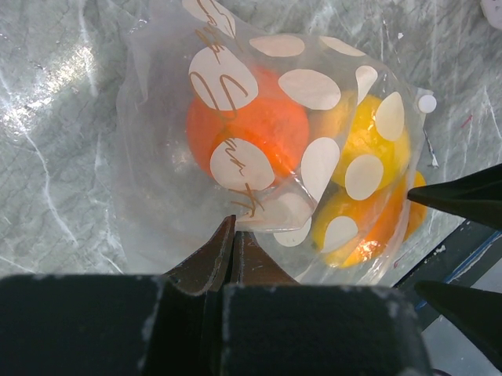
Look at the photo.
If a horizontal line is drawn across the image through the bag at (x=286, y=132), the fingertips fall below it.
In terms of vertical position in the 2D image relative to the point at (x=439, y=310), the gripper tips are further up.
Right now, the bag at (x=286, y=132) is 5 centimeters from the gripper tips.
